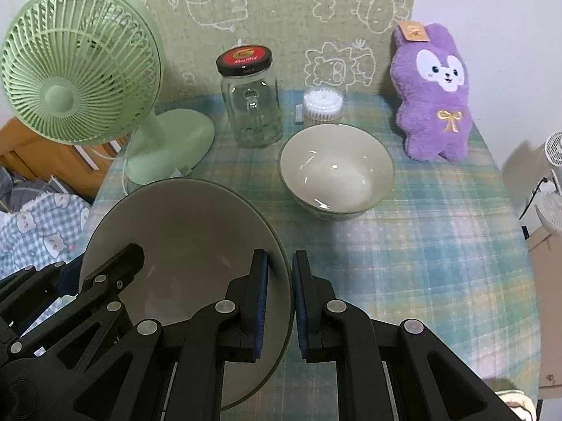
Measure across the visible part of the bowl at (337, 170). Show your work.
True size ≈ 12.3 cm
Opposite edges: (279, 169), (393, 169)
Size in pixels = 393 - 279 = 114 px
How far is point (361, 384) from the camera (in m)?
0.044
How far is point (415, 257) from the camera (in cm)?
25.9
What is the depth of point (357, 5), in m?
0.289
